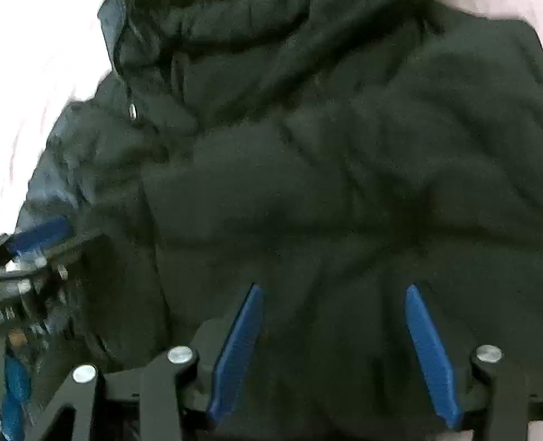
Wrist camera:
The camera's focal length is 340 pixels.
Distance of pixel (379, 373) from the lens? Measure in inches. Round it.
5 inches from the camera.

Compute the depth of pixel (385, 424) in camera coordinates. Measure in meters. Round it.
0.13 meters from the camera.

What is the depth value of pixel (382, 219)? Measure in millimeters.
About 160 millimeters.

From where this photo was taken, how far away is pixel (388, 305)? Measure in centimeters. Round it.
It's 15 centimeters away.

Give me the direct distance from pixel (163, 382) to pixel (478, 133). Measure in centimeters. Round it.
Estimated: 17 centimeters.

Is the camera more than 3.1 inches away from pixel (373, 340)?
yes

